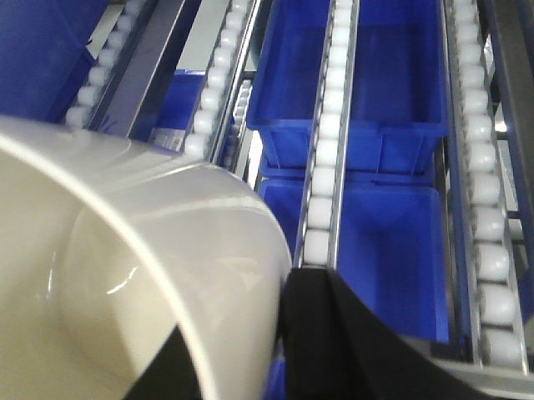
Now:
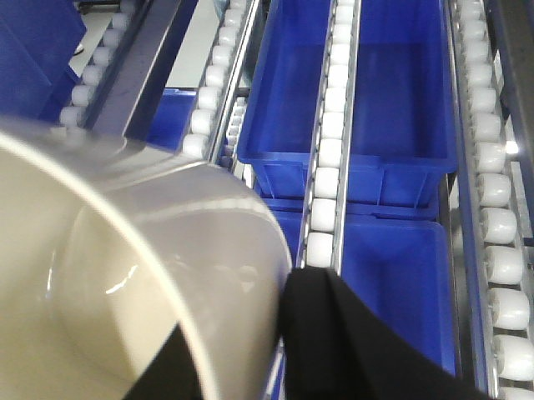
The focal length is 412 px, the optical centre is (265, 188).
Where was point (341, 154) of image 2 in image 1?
[340, 127]
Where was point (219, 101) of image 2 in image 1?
[227, 80]
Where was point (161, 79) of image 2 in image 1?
[172, 60]
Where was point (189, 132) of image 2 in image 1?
[199, 108]
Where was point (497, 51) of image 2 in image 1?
[488, 33]
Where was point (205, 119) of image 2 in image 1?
[214, 97]
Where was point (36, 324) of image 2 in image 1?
moved
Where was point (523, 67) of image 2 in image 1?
[511, 47]
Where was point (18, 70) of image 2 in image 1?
[41, 50]
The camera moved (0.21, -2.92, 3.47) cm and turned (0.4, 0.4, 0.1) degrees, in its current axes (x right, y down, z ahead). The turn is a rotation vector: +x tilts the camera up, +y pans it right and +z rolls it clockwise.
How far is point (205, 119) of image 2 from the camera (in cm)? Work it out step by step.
Match in image 1: (214, 97)
Lens distortion: small
With the camera's turn undone = (214, 97) rotated by (-0.4, -0.4, -0.1) degrees = (211, 100)
Parallax in y = 100 - 119 = -19 px
Pixels from centre = 100 - 188 = -88 px
Depth = (focal length * move down - pixels from centre * move ahead) / parallax = (412 * (-2.92) - (-88) * 3.47) / (-19) = (-1203.04 - (-305.36)) / (-19) = -897.68 / (-19) = 47.2 cm
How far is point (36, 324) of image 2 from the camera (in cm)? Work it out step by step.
Match in image 1: it moved, so can't triangulate
Depth by eye ≈ 14.3 cm
